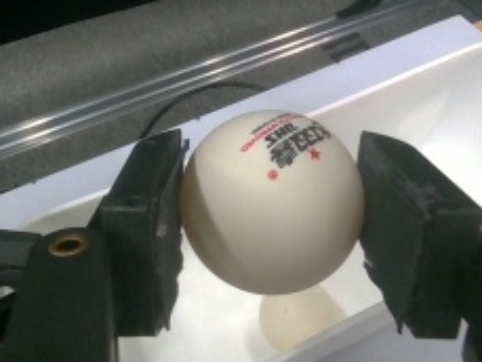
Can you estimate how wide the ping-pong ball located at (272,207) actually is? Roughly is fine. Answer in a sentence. The width across the ping-pong ball located at (272,207) works out to 36 mm.
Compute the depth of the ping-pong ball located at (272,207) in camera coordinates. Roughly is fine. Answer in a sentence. From where the picture was taken, the ping-pong ball located at (272,207) is about 83 mm away.
